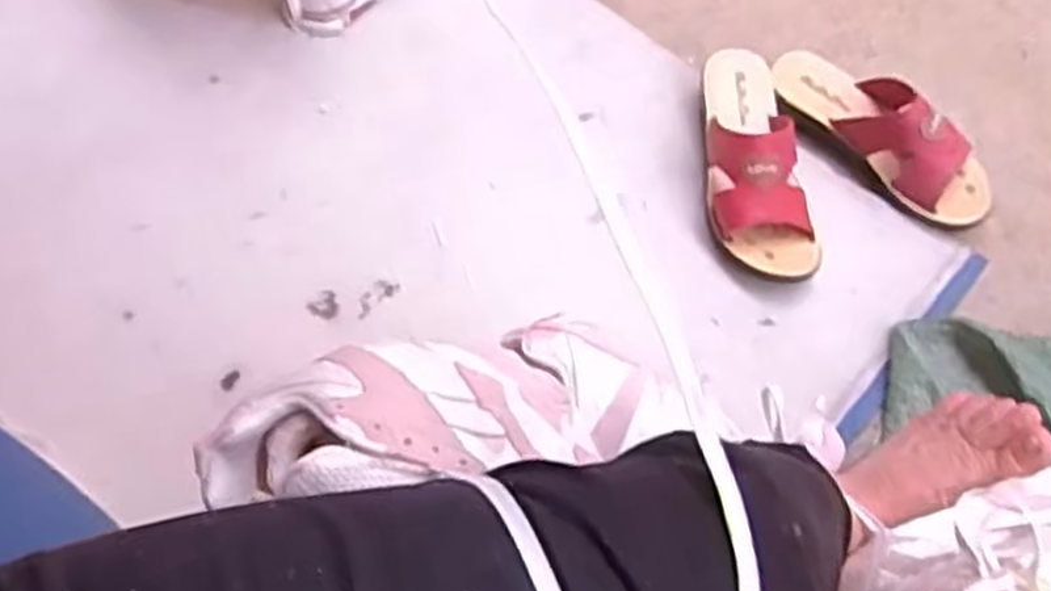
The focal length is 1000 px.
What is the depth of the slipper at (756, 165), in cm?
87.2
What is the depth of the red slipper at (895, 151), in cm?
89.9
